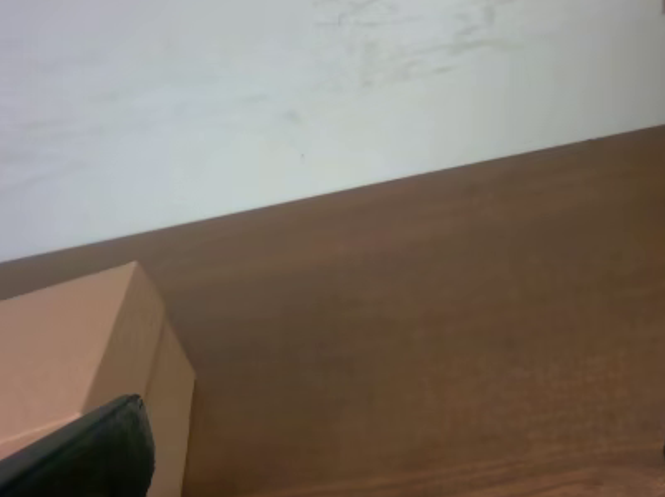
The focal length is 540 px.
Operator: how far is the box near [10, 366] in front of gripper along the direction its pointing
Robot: approximately 13.6 cm
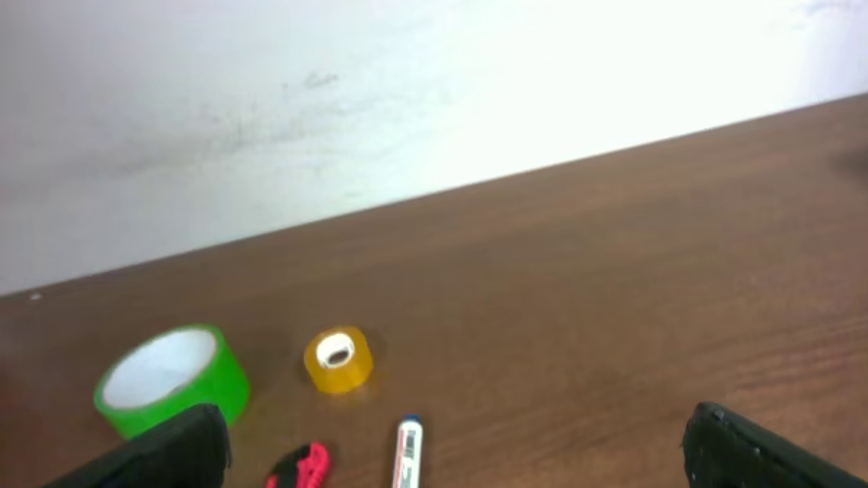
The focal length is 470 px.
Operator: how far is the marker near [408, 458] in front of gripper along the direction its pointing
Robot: approximately 12.8 cm
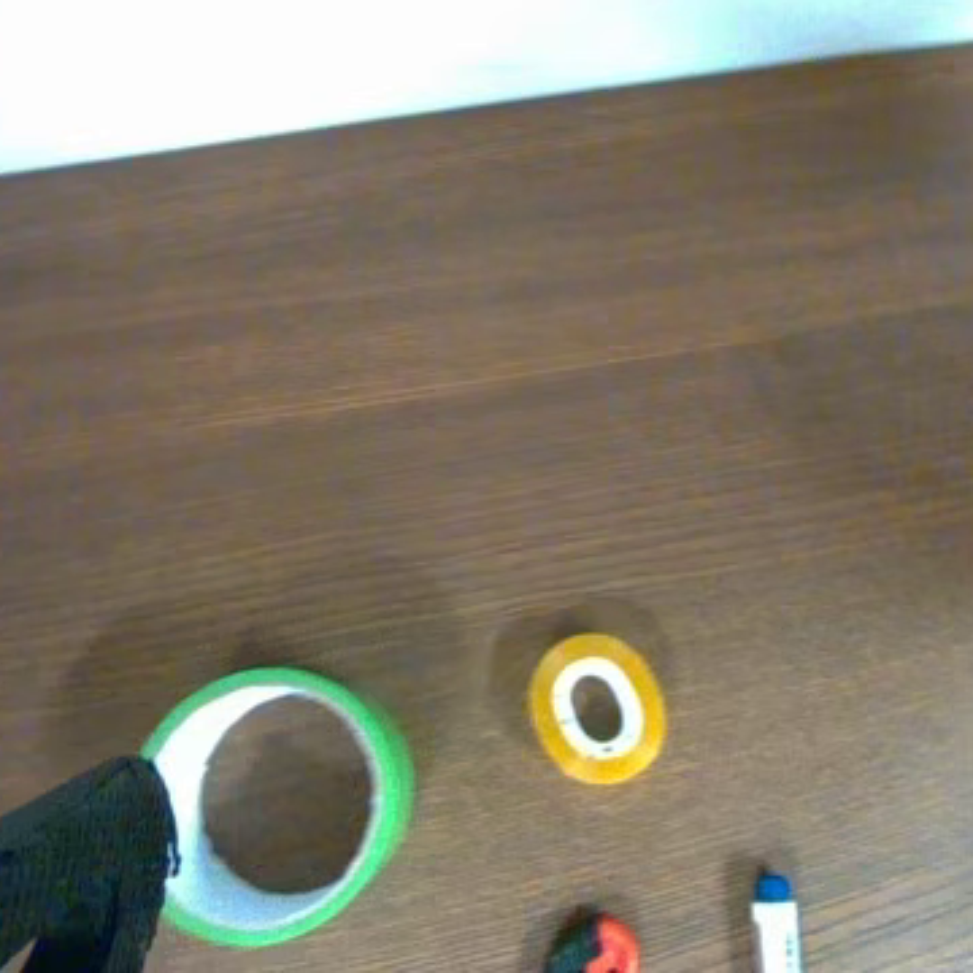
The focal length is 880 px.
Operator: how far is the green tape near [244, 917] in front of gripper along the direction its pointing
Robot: approximately 12.9 cm
